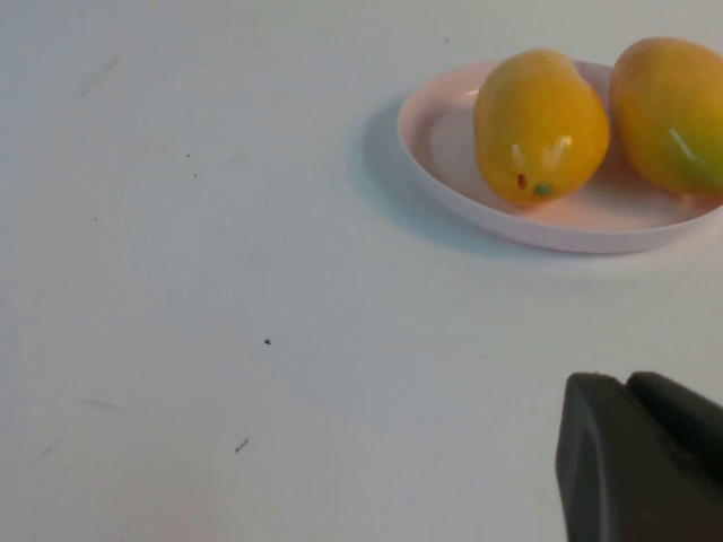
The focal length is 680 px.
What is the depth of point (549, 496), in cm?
23.1
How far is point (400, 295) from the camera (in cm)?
30.5
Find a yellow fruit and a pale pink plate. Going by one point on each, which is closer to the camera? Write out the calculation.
Yellow fruit: at (540, 119), depth ≈ 31.5 cm
Pale pink plate: at (618, 213), depth ≈ 34.9 cm
Comparison: 31.5 < 34.9
Closer: yellow fruit
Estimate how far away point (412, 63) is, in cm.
48.4
